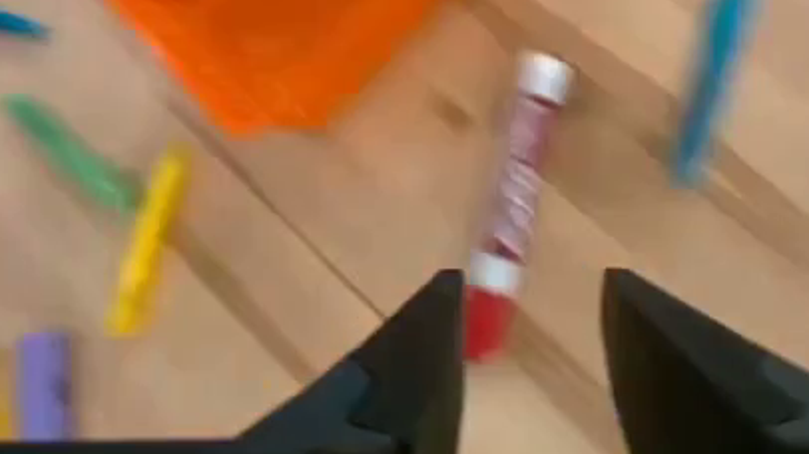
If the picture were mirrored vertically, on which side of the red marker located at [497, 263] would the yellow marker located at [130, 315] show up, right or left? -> Left
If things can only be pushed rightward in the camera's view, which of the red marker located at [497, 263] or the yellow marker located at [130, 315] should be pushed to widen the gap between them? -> The red marker
